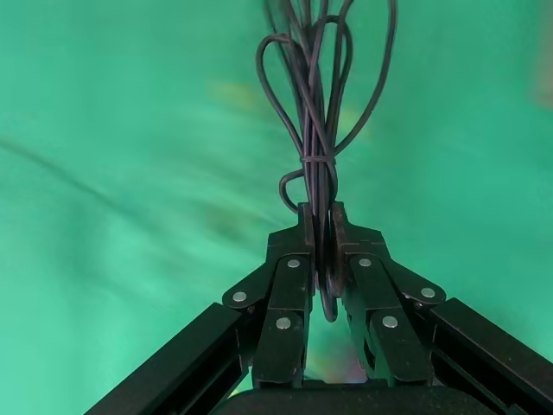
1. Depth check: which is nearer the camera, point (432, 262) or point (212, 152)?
The closer one is point (212, 152).
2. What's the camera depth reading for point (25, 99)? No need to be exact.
That's 17 centimeters.
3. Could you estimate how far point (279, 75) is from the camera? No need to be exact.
Maybe 20 centimeters.
